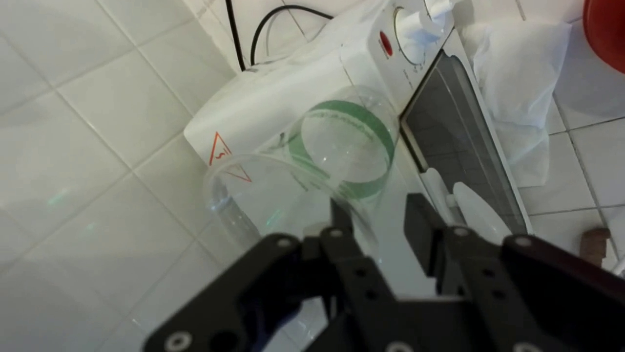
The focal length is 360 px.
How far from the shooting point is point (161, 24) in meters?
0.482

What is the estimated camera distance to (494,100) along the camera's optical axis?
381 mm

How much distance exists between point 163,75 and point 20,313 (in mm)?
302

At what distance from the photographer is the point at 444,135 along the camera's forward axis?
385 millimetres

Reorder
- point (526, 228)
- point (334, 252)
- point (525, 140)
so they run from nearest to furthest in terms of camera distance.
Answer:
point (334, 252) → point (525, 140) → point (526, 228)

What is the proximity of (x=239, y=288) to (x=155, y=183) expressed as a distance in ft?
1.236

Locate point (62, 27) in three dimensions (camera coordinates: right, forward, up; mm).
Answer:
(-275, 393, 164)

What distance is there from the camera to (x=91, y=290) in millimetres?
365

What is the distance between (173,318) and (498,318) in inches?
2.96

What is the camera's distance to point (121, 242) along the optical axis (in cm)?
39.2

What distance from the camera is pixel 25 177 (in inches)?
13.52

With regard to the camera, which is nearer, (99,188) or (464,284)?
(464,284)

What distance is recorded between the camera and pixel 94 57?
1.345ft

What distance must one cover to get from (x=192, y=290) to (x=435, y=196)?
1.058 feet

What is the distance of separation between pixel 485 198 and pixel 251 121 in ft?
0.906

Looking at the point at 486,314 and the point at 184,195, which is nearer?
the point at 486,314

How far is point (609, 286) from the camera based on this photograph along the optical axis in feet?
0.320

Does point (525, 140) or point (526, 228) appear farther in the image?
point (526, 228)

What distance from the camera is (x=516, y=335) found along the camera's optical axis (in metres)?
0.073

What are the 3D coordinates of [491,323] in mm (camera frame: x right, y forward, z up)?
(38, 76, -31)

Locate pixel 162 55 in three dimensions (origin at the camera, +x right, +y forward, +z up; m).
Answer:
(-0.200, 0.474, 0.161)

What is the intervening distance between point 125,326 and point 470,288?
1.306ft

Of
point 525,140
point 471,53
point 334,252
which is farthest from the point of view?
point 525,140
